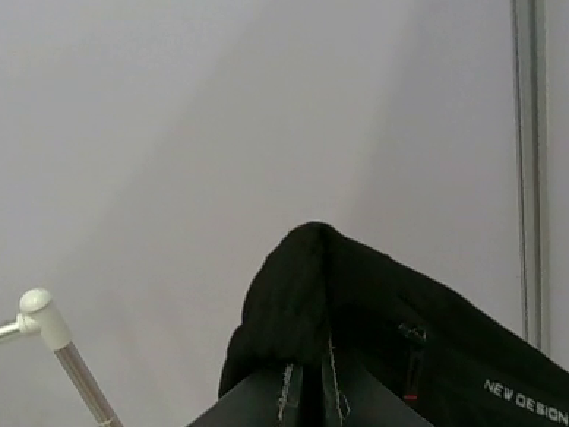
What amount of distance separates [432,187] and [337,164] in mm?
136

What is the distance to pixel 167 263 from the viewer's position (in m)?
0.778

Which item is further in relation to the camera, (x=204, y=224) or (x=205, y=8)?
(x=204, y=224)

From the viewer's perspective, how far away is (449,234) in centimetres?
79.9

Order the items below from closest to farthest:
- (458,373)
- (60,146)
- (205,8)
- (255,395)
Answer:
(255,395) → (458,373) → (205,8) → (60,146)

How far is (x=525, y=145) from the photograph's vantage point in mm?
735

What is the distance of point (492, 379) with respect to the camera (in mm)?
171

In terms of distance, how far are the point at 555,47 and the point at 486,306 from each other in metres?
0.388

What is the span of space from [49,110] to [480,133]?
0.530 meters

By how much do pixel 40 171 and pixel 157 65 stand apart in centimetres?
19.5

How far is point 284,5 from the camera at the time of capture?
0.659m

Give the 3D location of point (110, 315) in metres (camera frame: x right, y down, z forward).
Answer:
(-0.241, 0.142, 0.801)

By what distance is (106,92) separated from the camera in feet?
2.239

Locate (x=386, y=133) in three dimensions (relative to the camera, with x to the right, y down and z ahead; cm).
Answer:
(13.1, -10.0, 73.3)

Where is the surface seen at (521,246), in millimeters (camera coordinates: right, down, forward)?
(346, 48, 816)

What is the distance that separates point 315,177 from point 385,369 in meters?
0.595

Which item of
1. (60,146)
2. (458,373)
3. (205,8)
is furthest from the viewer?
(60,146)

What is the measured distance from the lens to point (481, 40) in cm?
69.5

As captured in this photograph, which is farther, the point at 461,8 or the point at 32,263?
the point at 32,263

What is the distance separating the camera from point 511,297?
852 mm

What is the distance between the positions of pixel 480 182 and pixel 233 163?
1.093 ft

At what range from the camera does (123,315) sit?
803 mm

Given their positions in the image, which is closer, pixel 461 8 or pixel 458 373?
pixel 458 373
